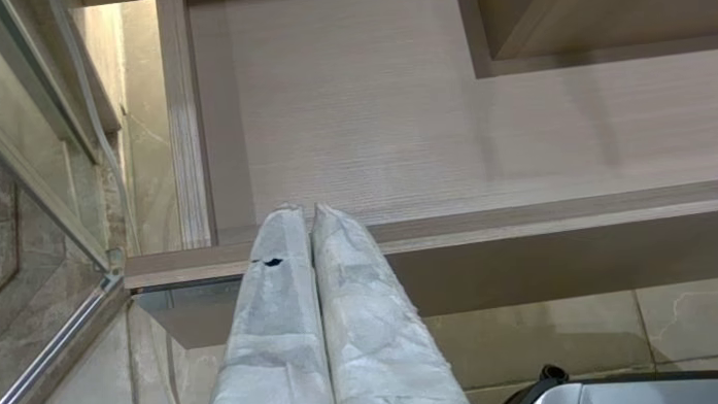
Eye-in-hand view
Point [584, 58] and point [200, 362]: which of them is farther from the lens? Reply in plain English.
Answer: Point [200, 362] is the more distant one.
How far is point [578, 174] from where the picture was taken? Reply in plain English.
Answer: Point [578, 174] sits about 58cm away.
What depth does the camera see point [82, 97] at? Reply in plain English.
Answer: 66cm, roughly.
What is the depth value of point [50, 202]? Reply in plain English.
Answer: Roughly 52cm from the viewpoint.
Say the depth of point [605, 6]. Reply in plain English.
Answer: It's 56cm away.
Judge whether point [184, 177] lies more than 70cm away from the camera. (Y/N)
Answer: N
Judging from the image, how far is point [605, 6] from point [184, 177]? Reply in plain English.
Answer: Looks like 36cm.
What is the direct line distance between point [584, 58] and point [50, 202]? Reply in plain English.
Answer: Approximately 46cm.
